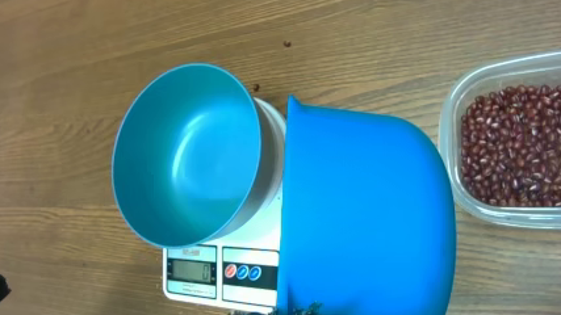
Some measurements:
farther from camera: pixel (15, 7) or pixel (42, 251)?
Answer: pixel (15, 7)
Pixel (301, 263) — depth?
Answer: 8.9 centimetres
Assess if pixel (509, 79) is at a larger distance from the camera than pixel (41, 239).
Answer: nope
